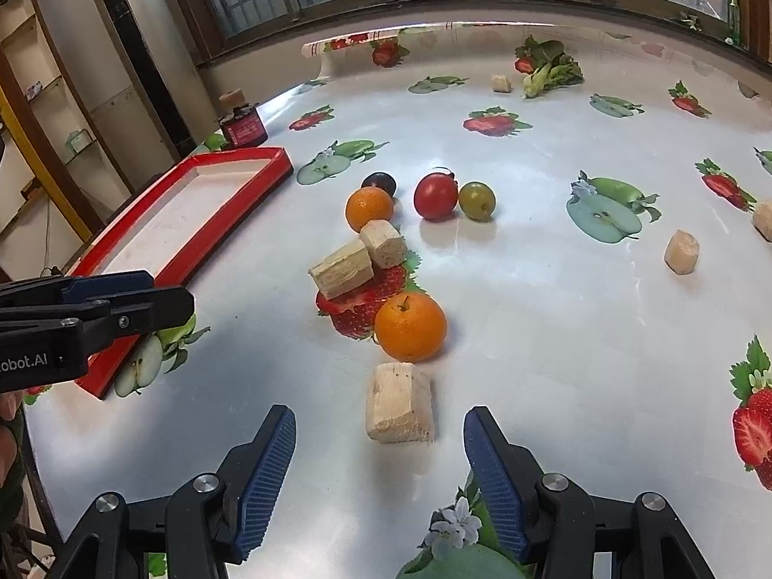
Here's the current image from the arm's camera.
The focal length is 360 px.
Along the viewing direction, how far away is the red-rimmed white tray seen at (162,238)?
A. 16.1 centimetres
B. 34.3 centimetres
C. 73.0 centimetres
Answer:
B
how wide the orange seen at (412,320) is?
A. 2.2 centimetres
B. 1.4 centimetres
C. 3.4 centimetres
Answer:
C
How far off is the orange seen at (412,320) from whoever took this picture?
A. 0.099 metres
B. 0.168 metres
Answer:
B
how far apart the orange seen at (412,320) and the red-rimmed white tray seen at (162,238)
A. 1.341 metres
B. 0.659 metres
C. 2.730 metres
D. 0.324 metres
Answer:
D
